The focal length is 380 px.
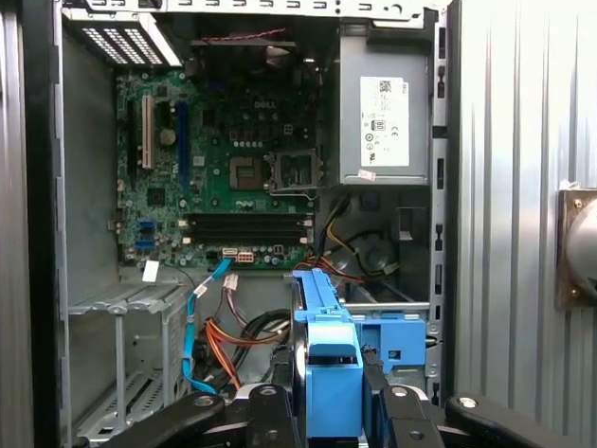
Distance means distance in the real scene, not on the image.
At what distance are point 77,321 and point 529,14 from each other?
658mm

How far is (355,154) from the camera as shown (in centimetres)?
32.8

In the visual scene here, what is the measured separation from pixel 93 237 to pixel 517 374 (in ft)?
1.85

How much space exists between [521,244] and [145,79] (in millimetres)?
530

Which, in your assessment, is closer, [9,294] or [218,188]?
[9,294]

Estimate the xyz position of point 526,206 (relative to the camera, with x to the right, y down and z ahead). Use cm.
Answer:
(30.7, -2.4, 49.9)

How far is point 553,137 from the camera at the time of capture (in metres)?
0.50

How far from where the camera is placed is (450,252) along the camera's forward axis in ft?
1.06

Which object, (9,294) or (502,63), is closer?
(9,294)

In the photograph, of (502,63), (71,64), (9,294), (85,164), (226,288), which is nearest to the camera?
(9,294)

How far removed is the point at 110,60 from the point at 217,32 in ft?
0.60

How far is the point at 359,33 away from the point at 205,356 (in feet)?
1.25

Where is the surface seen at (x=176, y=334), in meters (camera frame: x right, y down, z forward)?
(-0.122, 0.111, 0.375)

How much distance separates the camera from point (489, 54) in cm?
49.2

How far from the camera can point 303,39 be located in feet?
1.15

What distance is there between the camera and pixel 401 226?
0.34 m

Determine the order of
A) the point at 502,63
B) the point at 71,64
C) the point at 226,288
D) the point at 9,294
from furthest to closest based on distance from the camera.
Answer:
the point at 502,63, the point at 226,288, the point at 71,64, the point at 9,294

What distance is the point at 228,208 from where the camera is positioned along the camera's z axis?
464 mm

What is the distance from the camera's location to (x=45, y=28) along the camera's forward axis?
0.30 meters

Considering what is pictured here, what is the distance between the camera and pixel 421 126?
32.9 cm

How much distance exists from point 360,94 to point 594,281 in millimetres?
399

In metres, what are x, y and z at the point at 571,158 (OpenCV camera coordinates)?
(0.370, -0.089, 0.501)

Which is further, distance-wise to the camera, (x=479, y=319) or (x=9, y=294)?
(x=479, y=319)
